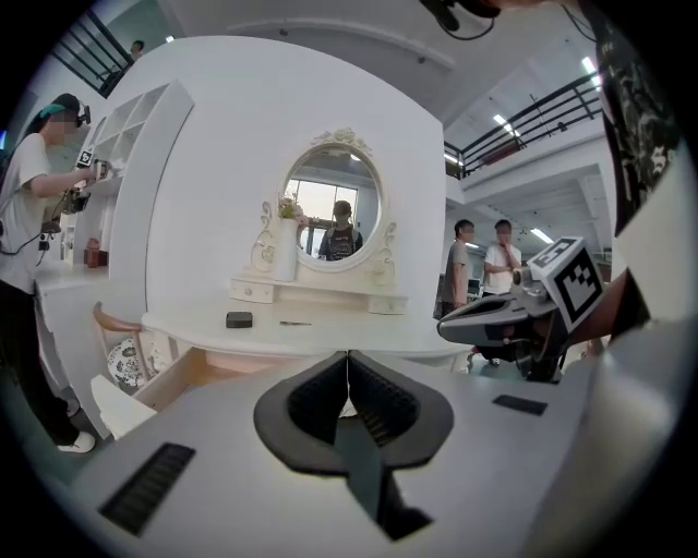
1. Is the spot at (368, 291) less than 40 in away from where the picture was taken?
(A) No
(B) Yes
B
2. What's the as-the-crow-flies distance from the spot at (380, 207) to the spot at (428, 295)?
(A) 11.3 in
(B) 41.3 in
(C) 21.6 in
C
3. need distance the spot at (347, 263) to the spot at (432, 184)
(A) 27.2 in
(B) 19.1 in
(C) 13.3 in
A
4. Please compute the straight-line distance between the spot at (368, 291) and the spot at (293, 162).
(A) 4.2 in
(B) 7.8 in
(C) 14.3 in
(D) 26.4 in
D
5. How much distance separates the camera from the spot at (432, 184)?
(A) 89.5 in
(B) 148.1 in
(C) 32.7 in
(D) 54.1 in
C
6. What's the depth to the spot at (380, 207)?
(A) 30.4 in
(B) 47.0 in
(C) 19.6 in
(D) 12.7 in
A
7. What depth would a depth sensor at the camera report for the spot at (293, 162)?
(A) 10.6 in
(B) 25.7 in
(C) 6.8 in
(D) 16.5 in
B
